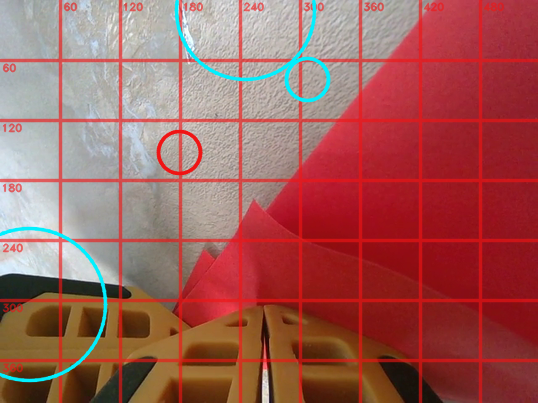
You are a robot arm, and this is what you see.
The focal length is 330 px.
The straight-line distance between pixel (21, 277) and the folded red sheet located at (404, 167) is 11.7 centimeters.
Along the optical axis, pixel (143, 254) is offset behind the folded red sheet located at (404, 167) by 7.6 centimeters.
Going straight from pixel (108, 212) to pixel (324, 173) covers 10.1 centimeters.
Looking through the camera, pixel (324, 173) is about 6.1 centimeters away.
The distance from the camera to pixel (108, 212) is 13.0 centimeters.
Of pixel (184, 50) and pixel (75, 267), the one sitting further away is pixel (75, 267).
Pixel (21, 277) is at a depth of 10.5 centimeters.
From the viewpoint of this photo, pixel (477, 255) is 5.0 centimeters away.
